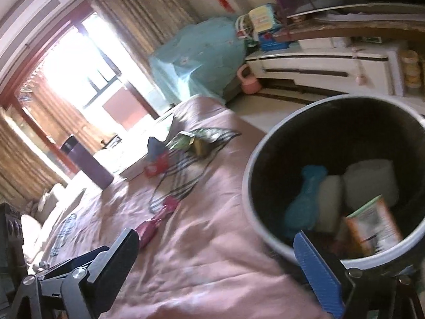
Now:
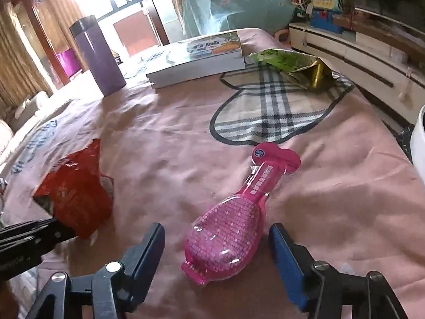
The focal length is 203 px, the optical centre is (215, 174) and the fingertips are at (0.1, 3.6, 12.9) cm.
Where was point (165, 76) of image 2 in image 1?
[132, 170]
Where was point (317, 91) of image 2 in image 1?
[204, 156]
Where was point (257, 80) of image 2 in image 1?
[176, 161]
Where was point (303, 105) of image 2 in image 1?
[193, 173]
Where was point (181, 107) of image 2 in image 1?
[138, 194]
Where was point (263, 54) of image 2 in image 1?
[176, 139]
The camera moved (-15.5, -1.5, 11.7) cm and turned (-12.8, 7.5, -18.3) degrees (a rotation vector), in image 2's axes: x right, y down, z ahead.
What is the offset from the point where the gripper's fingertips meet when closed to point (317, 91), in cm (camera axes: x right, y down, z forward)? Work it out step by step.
Same point in image 1: (204, 156)
Lens distortion: too large to triangulate
Depth ≈ 19.6 cm
Right of the camera ≈ 11.6 cm
Down from the camera ≈ -9.5 cm
Offset = (right, down, depth) - fingertips = (11.6, -9.5, 19.6) - (0.1, 3.6, 12.9) = (11.5, -13.1, 6.7) cm
Would the fingertips close on that exact spot? no
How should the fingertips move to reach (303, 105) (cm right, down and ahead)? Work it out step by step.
Same point in image 1: (193, 173)
Lens distortion: too large to triangulate
Depth ≈ 18.9 cm
Right of the camera ≈ 9.3 cm
Down from the camera ≈ -7.2 cm
Offset = (right, down, depth) - fingertips = (9.3, -7.2, 18.9) - (0.1, 3.6, 12.9) = (9.2, -10.8, 6.0) cm
Would the fingertips close on that exact spot? no
